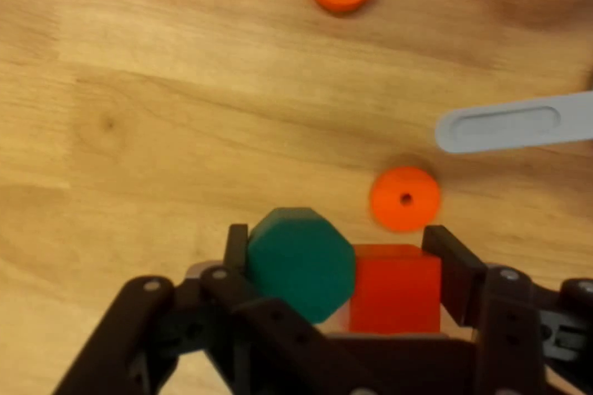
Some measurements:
Compared with the green block at pixel (x=301, y=252), which side is the red block at pixel (x=394, y=304) on in the image, left or right? Answer: Right
Toward the green block at pixel (x=301, y=252): must the orange disc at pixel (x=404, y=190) shift left or right in the frame? Answer: Left
width of the orange disc more than 2 cm? Answer: Yep
If the robot picked up the orange disc and carried it over to the green block at pixel (x=301, y=252), would it move up or down in the image? Answer: Down
In camera depth, does carrying the red block at pixel (x=394, y=304) to the orange disc take it farther from the lens or closer to the lens? Answer: Farther
